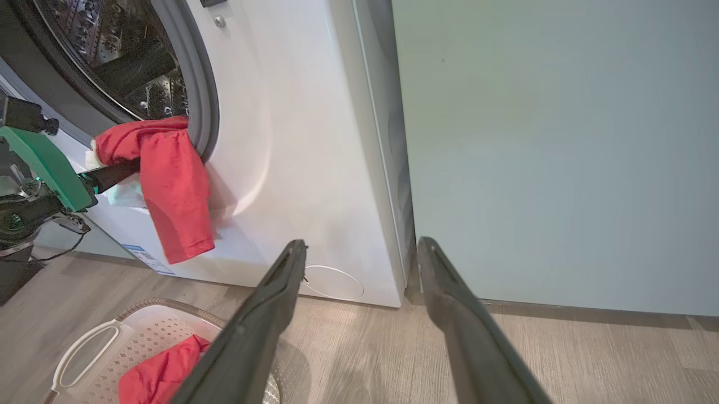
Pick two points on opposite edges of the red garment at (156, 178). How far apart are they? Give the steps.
Actual size ≈ 18.2 cm
Endpoints: (136, 121), (186, 260)
Size in the image = √((186 - 136)² + (260 - 121)²) = 148 px
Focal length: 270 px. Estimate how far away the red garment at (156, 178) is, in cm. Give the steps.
Depth = focal length · actual size / size in the image = 270 · 18.2 / 148 = 33.2 cm
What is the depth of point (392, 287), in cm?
42.2
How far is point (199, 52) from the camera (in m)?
0.243
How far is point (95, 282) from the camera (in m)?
0.743
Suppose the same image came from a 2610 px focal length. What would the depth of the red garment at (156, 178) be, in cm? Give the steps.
Depth = focal length · actual size / size in the image = 2610 · 18.2 / 148 = 321.0 cm
